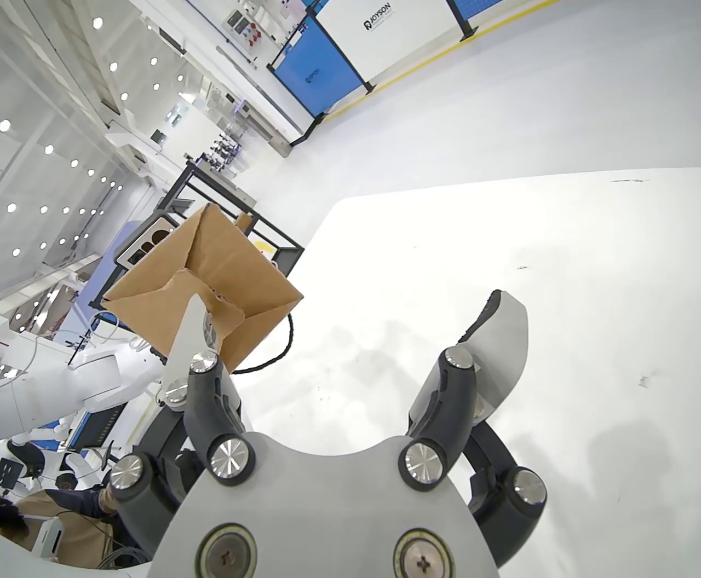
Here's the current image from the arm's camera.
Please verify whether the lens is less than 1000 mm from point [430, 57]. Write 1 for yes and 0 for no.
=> 0
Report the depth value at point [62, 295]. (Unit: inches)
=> 181 in, roughly.
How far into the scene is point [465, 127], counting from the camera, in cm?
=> It's 158 cm away.
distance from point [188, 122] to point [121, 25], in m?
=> About 1.45 m.
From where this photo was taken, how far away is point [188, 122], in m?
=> Its depth is about 4.38 m.
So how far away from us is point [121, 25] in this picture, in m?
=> About 3.32 m.
